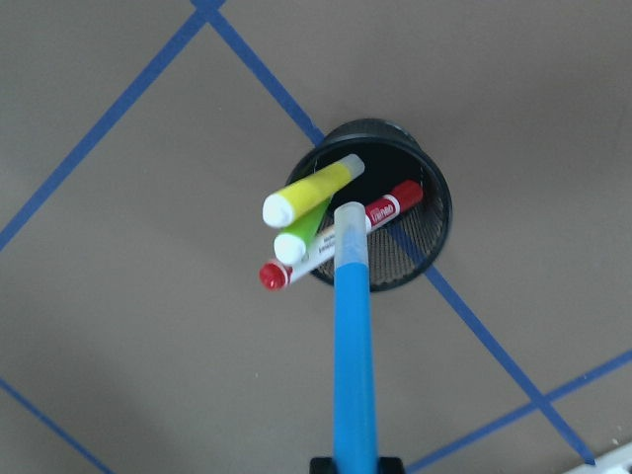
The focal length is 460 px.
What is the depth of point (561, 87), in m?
0.29
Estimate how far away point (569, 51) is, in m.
0.28
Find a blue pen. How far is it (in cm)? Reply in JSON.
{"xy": [354, 392], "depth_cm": 15.6}
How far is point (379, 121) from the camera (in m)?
0.31
